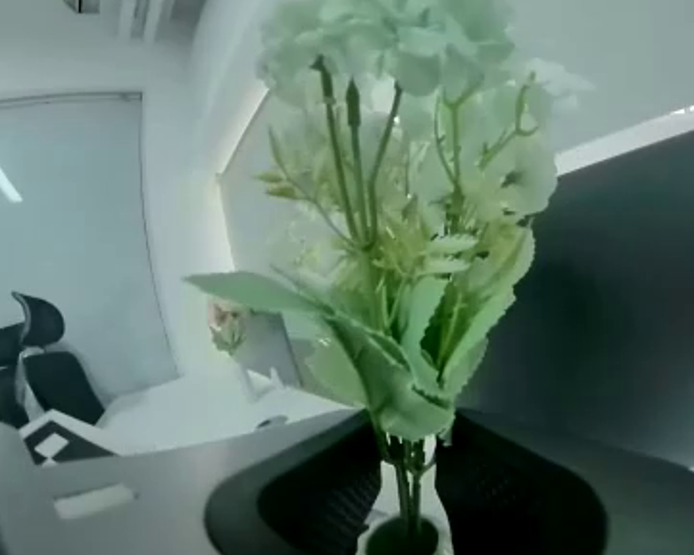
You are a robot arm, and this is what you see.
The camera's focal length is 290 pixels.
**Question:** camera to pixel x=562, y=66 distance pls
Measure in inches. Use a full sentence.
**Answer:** From the lens, pixel x=562, y=66 is about 11.2 inches away.

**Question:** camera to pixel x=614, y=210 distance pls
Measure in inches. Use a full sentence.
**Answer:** From the lens, pixel x=614, y=210 is about 4.9 inches away.

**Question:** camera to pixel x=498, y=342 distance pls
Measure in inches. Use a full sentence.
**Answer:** From the lens, pixel x=498, y=342 is about 8.5 inches away.

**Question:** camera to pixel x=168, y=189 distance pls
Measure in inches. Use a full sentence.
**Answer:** From the lens, pixel x=168, y=189 is about 57.9 inches away.

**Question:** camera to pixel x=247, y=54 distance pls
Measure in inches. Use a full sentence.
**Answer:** From the lens, pixel x=247, y=54 is about 31.0 inches away.

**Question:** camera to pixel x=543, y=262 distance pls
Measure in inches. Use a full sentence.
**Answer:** From the lens, pixel x=543, y=262 is about 6.8 inches away.

